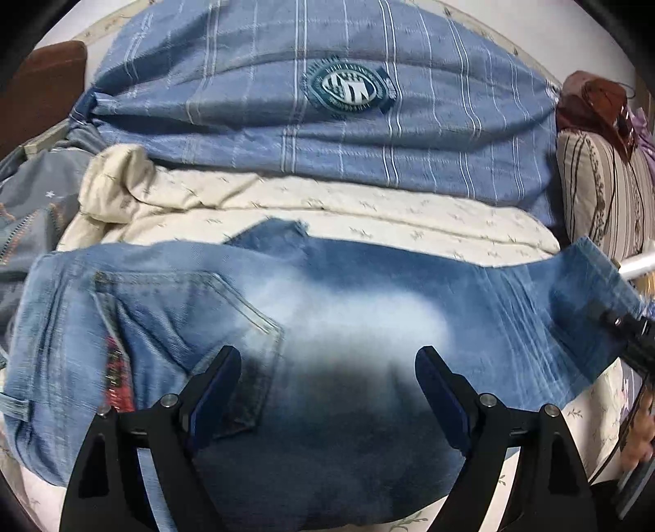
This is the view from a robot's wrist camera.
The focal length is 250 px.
distance camera to the point at (x=478, y=228)	325 mm
the jeans near (x=328, y=310) depth value	179 mm
dist the point at (x=199, y=111) to the jeans near (x=328, y=310)	348 mm
distance camera to the point at (x=192, y=226)	261 mm
